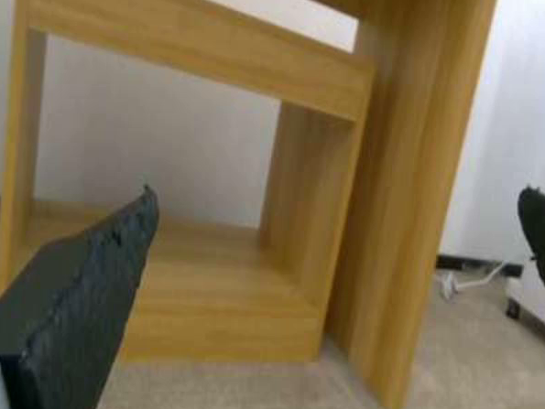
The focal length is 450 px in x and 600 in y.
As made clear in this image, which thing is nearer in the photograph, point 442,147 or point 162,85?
point 442,147

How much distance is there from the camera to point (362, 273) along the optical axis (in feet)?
3.07

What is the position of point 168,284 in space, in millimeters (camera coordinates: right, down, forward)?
(-190, 110, 842)

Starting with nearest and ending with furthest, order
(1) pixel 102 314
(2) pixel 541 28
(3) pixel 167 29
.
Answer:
1. (1) pixel 102 314
2. (3) pixel 167 29
3. (2) pixel 541 28

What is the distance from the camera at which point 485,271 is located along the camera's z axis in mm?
1748

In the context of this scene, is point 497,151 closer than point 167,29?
No

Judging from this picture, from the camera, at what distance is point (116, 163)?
1.17 metres

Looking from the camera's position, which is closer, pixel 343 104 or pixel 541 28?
pixel 343 104

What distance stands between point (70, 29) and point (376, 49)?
59.2 cm

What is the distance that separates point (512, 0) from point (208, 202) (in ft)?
3.80

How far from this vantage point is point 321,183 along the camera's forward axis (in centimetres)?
91.9

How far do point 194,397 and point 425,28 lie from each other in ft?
2.10

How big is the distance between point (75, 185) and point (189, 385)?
1.900 ft

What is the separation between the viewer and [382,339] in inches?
34.06

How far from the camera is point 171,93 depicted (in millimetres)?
1182

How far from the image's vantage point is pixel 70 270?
3.60 inches

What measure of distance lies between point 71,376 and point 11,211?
2.192 feet

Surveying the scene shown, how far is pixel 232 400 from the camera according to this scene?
2.517 feet

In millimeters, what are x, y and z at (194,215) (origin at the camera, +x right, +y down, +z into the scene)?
(-217, 23, 1279)

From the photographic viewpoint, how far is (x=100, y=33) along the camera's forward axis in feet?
2.14

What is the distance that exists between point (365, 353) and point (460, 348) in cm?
39.7

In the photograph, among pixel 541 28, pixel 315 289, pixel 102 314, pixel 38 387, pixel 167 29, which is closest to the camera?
pixel 38 387

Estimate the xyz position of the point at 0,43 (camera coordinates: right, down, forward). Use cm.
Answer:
(-60.1, -26.8, 103.3)
